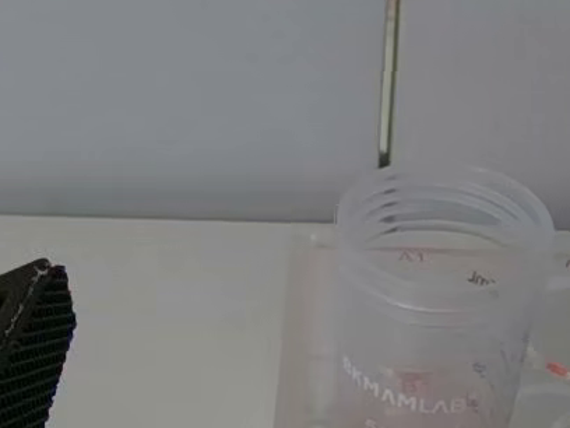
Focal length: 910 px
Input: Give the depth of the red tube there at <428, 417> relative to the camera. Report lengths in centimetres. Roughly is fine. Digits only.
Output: 14
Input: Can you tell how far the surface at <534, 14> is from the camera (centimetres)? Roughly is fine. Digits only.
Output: 28
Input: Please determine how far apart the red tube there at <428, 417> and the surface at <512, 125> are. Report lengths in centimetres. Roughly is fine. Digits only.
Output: 19
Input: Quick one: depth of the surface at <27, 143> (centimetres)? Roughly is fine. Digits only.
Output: 32
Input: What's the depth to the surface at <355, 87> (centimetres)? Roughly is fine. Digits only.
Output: 30
